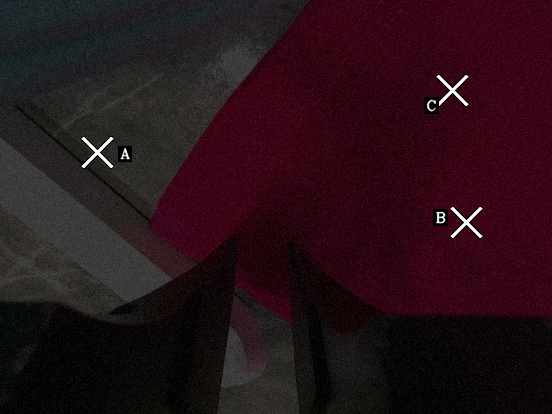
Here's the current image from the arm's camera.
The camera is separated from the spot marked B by 12.9 cm.
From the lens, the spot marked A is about 14.5 cm away.
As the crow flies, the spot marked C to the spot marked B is 5.1 cm.
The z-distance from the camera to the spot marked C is 10.6 cm.
